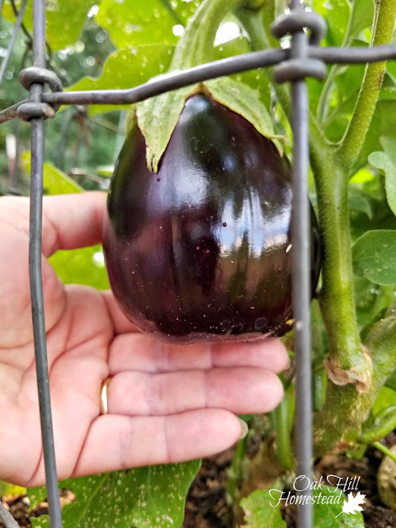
> What's the distance from my viewpoint to the eggplant near <205, 232>? Give it in inches. Answer in JSON.
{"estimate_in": 12.8}
> What's the distance from my viewpoint to the point at <147, 167>? Give it in inches. Answer in JSON.
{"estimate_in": 13.3}
> What's the distance from my viewpoint to the point at <146, 35>? Give it in inches. Answer in JSON.
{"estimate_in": 18.4}
> What's the distance from my viewpoint to the point at <220, 95>? Give it in inches. Answer in JSON.
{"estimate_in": 13.6}
> What's the distance from my viewpoint to the point at <111, 402>? Give it in inches. Answer in JSON.
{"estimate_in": 16.3}
> Could you tell me how far apart the eggplant near <205, 232> and the point at <146, 35> really are? Give it in inches. Answer in JSON.
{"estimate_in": 7.7}
